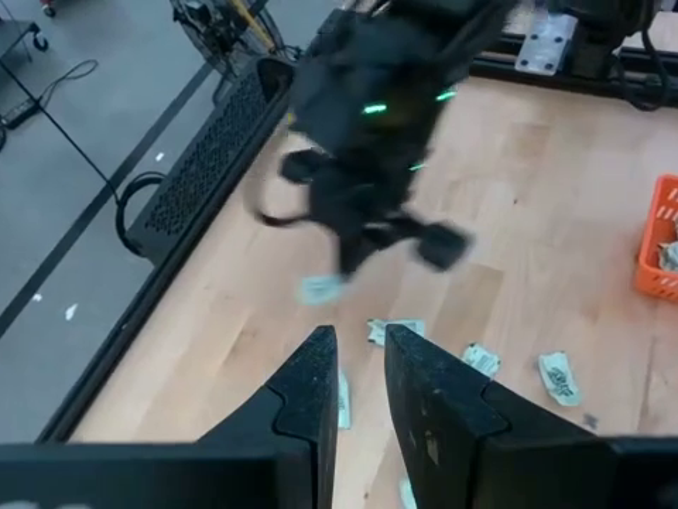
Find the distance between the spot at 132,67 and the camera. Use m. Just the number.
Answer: 2.242
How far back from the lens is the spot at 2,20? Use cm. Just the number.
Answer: 240.2
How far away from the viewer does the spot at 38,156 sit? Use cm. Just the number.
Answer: 201.5
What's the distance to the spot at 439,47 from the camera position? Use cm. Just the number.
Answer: 28.7
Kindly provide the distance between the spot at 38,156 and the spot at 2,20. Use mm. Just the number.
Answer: 1036
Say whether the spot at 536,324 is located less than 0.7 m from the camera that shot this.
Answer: yes
